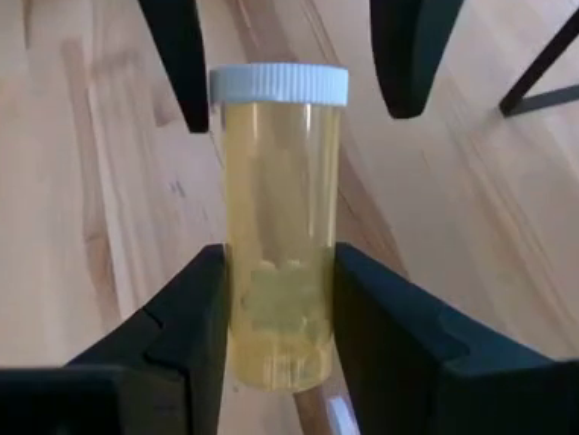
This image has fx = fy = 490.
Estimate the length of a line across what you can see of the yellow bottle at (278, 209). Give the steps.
Real size ≈ 6.5 cm
Opposite edges: (278, 64), (278, 388)
Size in the image = 388 - 64 = 324 px
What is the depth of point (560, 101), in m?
0.35
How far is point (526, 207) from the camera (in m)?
0.32
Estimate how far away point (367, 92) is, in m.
0.36
